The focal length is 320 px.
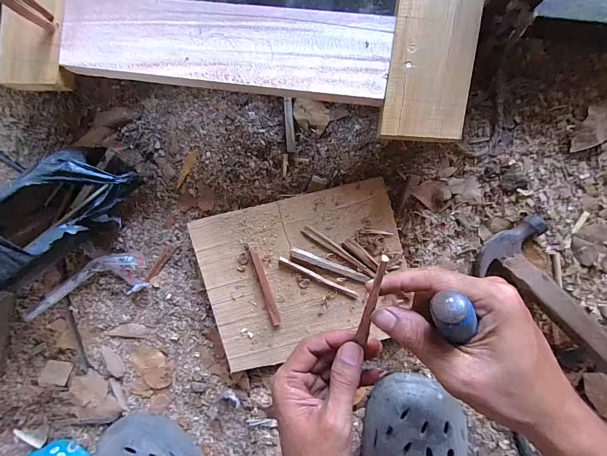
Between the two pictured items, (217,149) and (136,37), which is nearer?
(136,37)

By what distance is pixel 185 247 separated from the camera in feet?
1.434

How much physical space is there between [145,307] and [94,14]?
14.44 inches

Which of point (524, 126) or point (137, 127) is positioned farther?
point (137, 127)

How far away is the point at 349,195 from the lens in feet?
1.266

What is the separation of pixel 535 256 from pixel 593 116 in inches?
6.57

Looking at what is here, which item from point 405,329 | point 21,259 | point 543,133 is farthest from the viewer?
point 543,133

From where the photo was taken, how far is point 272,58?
31.3cm

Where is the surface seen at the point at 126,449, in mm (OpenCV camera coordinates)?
(-230, 285, 410)

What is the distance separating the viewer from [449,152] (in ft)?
1.298

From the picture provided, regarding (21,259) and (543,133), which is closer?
(21,259)

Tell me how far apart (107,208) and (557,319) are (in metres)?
0.559

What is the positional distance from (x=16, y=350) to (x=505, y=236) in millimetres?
684

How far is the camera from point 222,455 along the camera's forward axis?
47.0cm

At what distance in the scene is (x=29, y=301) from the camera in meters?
0.449

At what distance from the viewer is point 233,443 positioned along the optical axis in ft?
1.534

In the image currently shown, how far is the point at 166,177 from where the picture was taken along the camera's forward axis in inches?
17.35

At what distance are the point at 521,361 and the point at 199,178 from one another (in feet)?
1.277

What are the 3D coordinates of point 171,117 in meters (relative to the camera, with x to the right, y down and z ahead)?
(-0.186, -0.155, 0.435)

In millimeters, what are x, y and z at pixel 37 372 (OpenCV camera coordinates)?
(-398, 215, 464)

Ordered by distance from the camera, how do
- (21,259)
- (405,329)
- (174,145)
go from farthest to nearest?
(174,145) > (21,259) > (405,329)

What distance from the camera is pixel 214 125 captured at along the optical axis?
42.3 cm

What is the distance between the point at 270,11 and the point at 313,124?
136 millimetres
